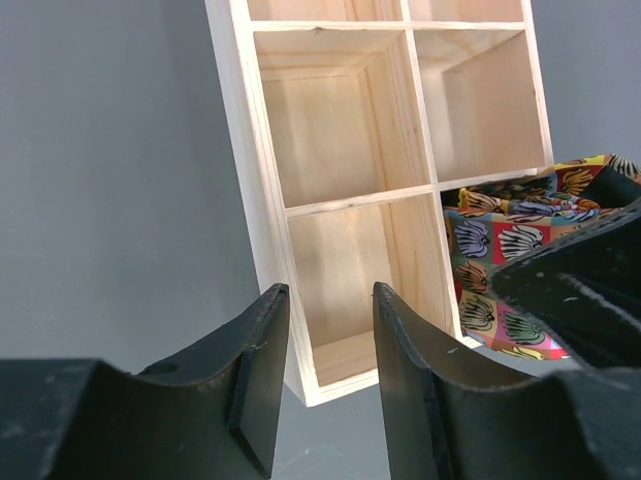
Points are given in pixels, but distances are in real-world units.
How far would I have to move to get from the spot at (212, 223) to the spot at (540, 115) in a straight line?
Answer: 7.0 inches
Guess how far the spot at (541, 416) is from the lens.
Answer: 1.3 inches
How far is the spot at (282, 59) to the spot at (601, 54)?
Answer: 10.4 inches
From this vantage point, how far off is the spot at (601, 54)?
Answer: 11.8 inches
How far from the camera would you say the spot at (212, 223) is?
Answer: 7.9 inches
If I drew a straight line from the spot at (541, 416) to the spot at (125, 152), how long would it be?
Answer: 7.7 inches
the depth at the spot at (540, 115)?
Answer: 8.1 inches
